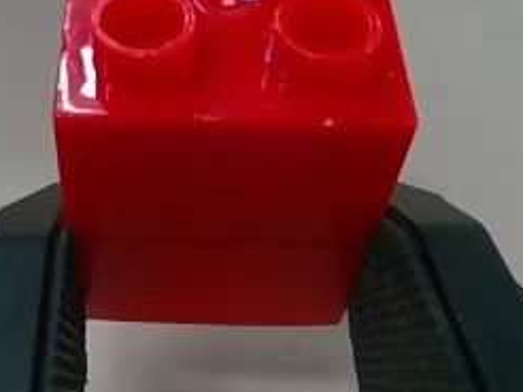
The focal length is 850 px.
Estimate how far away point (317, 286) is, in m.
0.09
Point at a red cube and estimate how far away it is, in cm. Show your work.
Position in the image: (234, 116)
Endpoints: (56, 98), (413, 107)
Apparent size = sqrt((413 - 56)**2 + (107 - 98)**2) = 357 px
Actual size ~ 3.1 cm
Distance = focal length * actual size / apparent size = 850 * 3.1 / 357 = 7.4 cm
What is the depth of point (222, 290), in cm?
9.0
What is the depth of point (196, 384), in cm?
10.4
